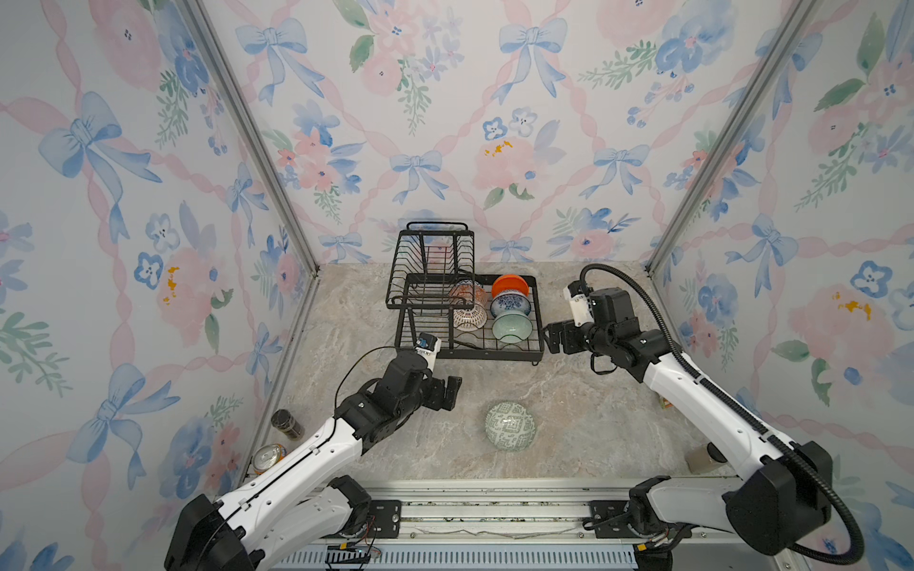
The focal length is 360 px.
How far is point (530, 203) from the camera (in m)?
1.081
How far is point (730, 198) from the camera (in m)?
0.919
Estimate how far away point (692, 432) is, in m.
0.877
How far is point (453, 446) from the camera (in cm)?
85.5
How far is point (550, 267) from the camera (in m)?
1.240
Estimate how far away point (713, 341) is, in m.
0.975
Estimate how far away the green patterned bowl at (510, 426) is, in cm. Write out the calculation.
Edge pixels: (493, 409), (527, 444)
True size ≈ 11.1 cm
Apparent size = √((527 − 493)² + (444 − 409)²) = 49 px
Distance from the camera = focal length × true size / apparent size = 360 × 11.1 / 49 = 81.6 cm
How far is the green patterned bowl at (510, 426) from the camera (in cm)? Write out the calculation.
Edge pixels: (493, 444), (527, 409)
True size ≈ 11.6 cm
Apparent size = √((527 − 493)² + (444 − 409)²) = 49 px
Distance from the camera = focal length × true size / apparent size = 360 × 11.6 / 49 = 85.2 cm
